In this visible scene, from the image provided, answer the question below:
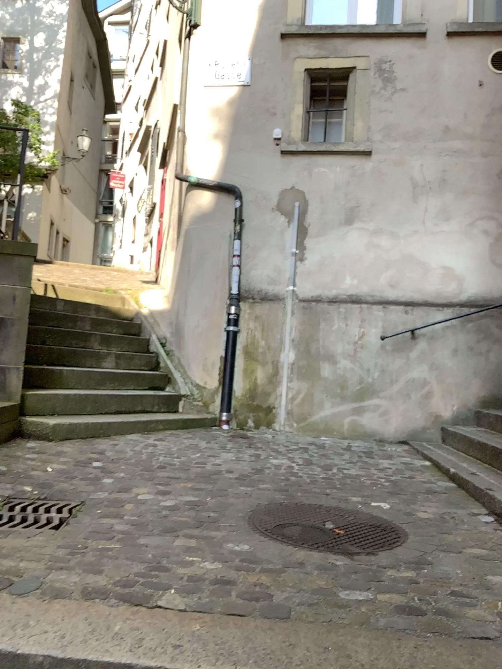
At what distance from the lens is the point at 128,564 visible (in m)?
1.92

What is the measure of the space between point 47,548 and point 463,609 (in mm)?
1436

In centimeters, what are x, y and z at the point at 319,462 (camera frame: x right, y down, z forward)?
(46, 90, 385)

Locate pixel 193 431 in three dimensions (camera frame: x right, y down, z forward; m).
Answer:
(-0.51, 0.86, 4.87)

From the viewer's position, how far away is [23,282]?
13.7 feet

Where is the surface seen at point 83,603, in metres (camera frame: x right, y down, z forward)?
(-0.49, 0.79, 1.63)

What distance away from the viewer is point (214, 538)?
2.23 meters

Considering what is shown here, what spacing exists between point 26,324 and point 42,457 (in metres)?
1.25

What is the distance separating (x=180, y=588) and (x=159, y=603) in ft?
0.40

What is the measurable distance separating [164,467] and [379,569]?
1.76m

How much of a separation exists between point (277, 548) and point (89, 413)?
264 cm

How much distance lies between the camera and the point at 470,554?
2.24 meters

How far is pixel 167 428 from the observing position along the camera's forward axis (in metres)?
4.84

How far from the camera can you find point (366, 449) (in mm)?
4418

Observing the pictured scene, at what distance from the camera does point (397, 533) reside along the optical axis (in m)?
2.43

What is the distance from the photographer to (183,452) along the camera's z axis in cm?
399

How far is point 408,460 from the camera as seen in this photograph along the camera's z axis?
4062mm
